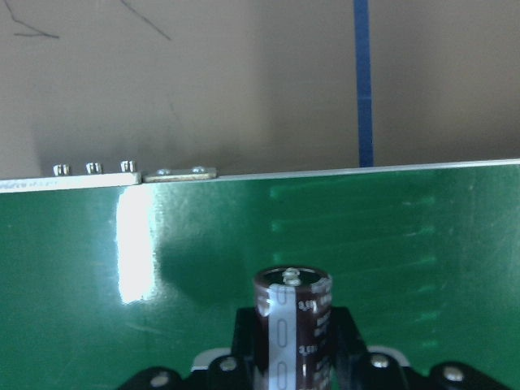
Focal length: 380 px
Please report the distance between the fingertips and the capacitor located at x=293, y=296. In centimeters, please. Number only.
3.5
